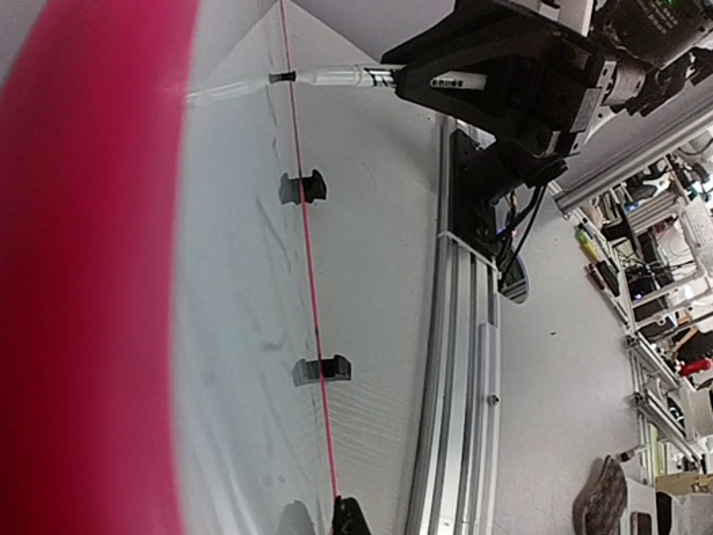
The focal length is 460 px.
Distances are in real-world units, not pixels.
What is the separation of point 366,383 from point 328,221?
145 mm

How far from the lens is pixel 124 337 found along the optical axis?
22.6 cm

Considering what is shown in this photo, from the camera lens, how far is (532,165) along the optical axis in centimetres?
50.6

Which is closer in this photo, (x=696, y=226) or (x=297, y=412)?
(x=297, y=412)

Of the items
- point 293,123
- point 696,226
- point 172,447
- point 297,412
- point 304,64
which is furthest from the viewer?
point 696,226

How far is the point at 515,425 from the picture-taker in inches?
17.00

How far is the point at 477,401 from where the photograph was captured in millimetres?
408

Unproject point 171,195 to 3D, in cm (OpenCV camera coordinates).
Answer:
(-12.2, -4.8, 28.7)

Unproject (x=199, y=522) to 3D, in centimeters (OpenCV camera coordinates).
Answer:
(-8.6, 14.4, 22.3)

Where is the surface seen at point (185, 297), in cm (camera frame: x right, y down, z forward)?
(-10.5, 1.8, 27.0)

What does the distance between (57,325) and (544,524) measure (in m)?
0.465

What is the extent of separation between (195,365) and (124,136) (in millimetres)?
157

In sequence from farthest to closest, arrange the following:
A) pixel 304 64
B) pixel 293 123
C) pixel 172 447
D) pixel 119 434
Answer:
pixel 304 64, pixel 293 123, pixel 172 447, pixel 119 434

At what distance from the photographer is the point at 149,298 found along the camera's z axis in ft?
0.816

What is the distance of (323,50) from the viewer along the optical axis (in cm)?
53.7

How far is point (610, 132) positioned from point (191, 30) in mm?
645

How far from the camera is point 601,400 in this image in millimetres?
583

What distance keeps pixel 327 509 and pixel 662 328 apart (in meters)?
2.425

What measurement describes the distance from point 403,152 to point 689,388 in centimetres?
82.2

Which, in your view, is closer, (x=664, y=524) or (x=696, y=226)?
(x=664, y=524)

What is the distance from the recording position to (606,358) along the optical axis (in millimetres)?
654

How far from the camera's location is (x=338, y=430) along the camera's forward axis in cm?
31.7
